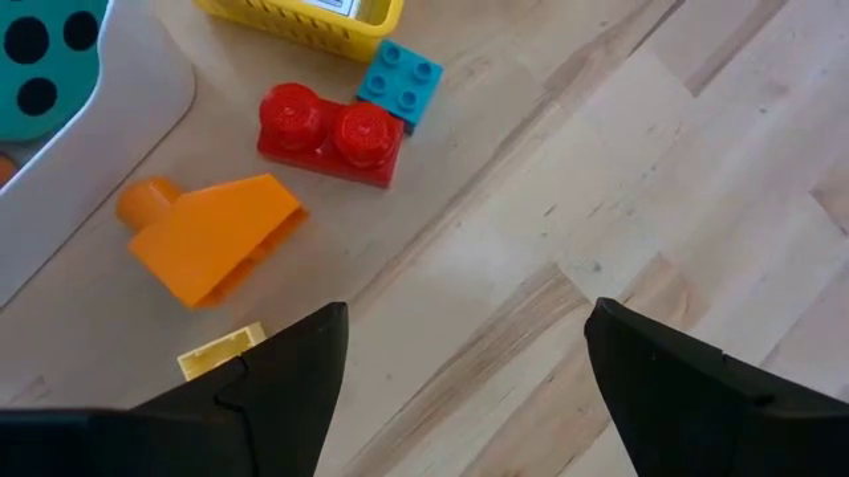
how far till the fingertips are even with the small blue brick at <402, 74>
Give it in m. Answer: 0.120 m
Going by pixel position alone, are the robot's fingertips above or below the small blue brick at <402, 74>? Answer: below
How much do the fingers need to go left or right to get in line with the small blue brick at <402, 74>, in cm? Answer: left 2.3 cm
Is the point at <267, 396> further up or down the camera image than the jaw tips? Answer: down
